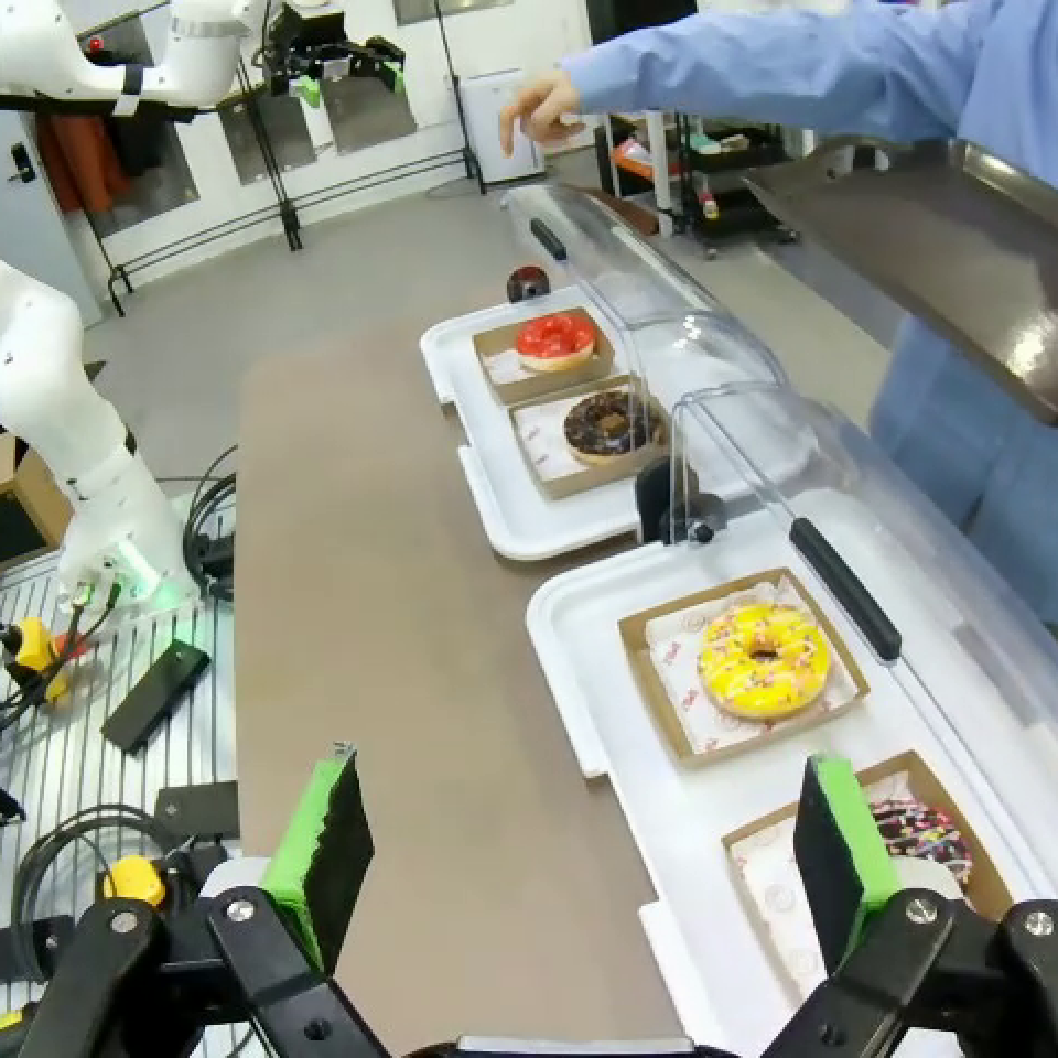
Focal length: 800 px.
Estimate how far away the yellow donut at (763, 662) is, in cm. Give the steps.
Physical size ≈ 9.3 cm
Opposite edges: (699, 662), (829, 662)
Apparent size = 829 - 699 = 130 px
Depth = focal length · physical size / apparent size = 800 · 9.3 / 130 = 57.2 cm
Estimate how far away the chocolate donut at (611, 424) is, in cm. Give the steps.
Physical size ≈ 8.9 cm
Opposite edges: (567, 444), (649, 406)
Apparent size = √((649 - 567)² + (444 - 406)²) = 90 px
Depth = focal length · physical size / apparent size = 800 · 8.9 / 90 = 79.1 cm
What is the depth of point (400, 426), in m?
0.879
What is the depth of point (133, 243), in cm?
367.2
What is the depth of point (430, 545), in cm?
73.5
